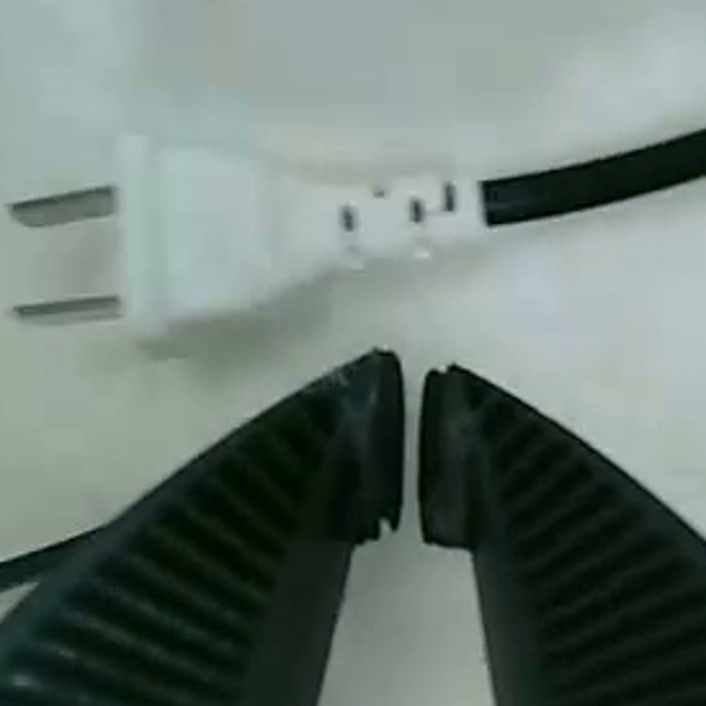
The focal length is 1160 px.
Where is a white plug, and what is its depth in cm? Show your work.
Position in the image: (225, 233)
Edge pixels: (236, 316), (255, 160)
Size in the image = sqrt((255 - 236)^2 + (316 - 160)^2) = 157 px
True size ≈ 1.8 cm
Distance from the camera = focal length * true size / size in the image = 1160 * 1.8 / 157 = 13.3 cm
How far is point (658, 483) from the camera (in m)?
0.133
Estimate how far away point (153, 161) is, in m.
0.136
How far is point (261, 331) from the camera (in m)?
0.139
